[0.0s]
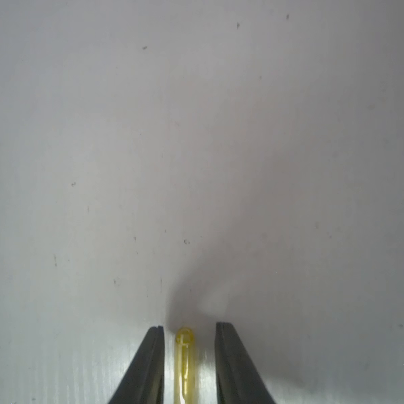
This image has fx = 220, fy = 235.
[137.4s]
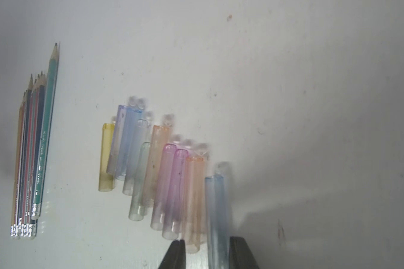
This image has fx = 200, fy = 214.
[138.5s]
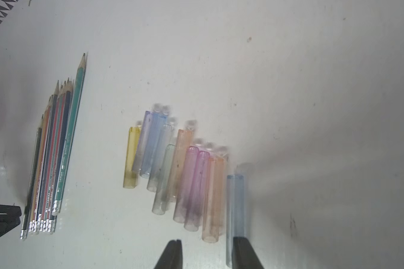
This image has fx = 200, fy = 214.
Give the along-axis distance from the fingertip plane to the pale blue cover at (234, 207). 26 millimeters
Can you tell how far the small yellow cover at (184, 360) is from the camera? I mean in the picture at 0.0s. 101 millimeters
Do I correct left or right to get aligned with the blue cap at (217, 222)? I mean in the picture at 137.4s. right
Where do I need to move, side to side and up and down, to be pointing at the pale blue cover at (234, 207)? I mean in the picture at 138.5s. 22 millimeters to the right and 1 millimeter up
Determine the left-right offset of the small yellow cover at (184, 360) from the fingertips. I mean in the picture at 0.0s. 3 millimeters to the right
